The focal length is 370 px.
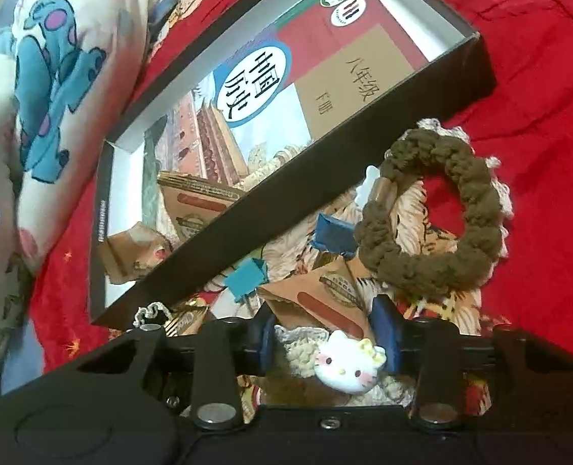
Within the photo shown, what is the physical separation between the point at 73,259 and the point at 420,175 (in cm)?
41.7

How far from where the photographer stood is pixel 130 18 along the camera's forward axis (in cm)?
46.3

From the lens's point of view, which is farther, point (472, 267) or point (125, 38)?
point (125, 38)

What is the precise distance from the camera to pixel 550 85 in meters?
0.133

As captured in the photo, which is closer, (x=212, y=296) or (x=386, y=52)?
(x=386, y=52)

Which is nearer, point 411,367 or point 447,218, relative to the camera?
point 411,367

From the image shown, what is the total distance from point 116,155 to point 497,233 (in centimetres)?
38.2

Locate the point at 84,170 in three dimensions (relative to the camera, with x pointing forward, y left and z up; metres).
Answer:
(0.467, 0.282, 0.081)

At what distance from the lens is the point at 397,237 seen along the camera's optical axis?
16.5 cm

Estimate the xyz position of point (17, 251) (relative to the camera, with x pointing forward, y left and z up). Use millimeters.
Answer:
(493, 433, -37)

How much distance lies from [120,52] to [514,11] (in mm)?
476

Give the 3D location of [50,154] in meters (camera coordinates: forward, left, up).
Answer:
(0.437, 0.326, 0.100)

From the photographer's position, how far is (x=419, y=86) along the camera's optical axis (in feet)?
0.487

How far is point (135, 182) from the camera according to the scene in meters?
0.361

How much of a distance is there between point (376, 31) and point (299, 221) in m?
0.134

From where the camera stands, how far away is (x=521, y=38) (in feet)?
0.485

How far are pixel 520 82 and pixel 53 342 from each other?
471 millimetres

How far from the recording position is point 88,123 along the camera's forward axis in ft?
1.442

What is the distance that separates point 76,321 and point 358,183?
0.336 meters

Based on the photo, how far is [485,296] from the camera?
131 millimetres

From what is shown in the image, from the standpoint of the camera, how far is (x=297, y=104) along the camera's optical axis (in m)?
0.241

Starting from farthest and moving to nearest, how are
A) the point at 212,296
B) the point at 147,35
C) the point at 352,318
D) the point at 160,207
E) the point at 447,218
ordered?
the point at 147,35 > the point at 160,207 > the point at 212,296 > the point at 447,218 > the point at 352,318

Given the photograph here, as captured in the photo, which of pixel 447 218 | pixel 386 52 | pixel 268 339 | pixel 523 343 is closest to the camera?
pixel 523 343
